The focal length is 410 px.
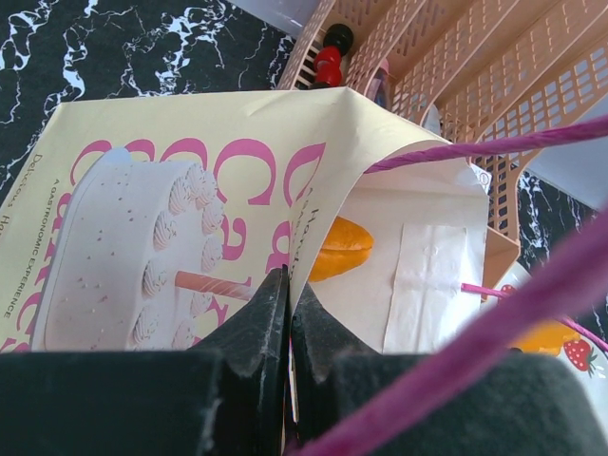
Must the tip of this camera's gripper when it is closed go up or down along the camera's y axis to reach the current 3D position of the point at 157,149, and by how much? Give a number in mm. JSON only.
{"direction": "up", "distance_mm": 60}

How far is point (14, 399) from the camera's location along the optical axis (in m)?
0.03

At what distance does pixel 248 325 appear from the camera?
3.71 inches

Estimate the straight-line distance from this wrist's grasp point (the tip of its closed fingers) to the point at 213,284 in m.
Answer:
0.04

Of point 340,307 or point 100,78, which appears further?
point 100,78

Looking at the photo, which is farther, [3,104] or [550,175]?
[550,175]

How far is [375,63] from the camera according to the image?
1.602 feet

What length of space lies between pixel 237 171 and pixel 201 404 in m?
0.16

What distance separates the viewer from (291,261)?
0.14m

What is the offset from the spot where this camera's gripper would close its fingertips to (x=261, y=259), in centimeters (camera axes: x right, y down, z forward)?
(-1.2, -0.7, 2.1)

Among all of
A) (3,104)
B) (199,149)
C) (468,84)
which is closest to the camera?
(199,149)

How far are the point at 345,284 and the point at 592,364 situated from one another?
543 millimetres

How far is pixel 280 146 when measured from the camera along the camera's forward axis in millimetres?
180

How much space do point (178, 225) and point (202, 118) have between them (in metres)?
0.06

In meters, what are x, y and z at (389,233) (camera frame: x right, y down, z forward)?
(0.054, 0.003, 0.262)

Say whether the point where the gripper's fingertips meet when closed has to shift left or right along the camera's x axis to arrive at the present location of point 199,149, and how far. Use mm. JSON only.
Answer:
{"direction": "left", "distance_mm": 44}

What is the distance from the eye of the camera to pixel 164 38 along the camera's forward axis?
47.7cm

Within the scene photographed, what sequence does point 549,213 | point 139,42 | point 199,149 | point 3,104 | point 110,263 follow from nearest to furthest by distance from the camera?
point 110,263 < point 199,149 < point 3,104 < point 139,42 < point 549,213

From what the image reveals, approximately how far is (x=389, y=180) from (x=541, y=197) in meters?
0.60

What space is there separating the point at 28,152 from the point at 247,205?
0.29 metres

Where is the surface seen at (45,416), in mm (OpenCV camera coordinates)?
(-20, 15, 31)

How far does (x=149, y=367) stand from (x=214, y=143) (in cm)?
17.0

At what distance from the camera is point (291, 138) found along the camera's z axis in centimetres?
17.9

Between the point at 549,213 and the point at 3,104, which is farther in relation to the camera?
the point at 549,213

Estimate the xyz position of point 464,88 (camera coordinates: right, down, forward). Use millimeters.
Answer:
(232, -201, 599)

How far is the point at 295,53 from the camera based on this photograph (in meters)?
0.52

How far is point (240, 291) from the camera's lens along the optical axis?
6.59 inches
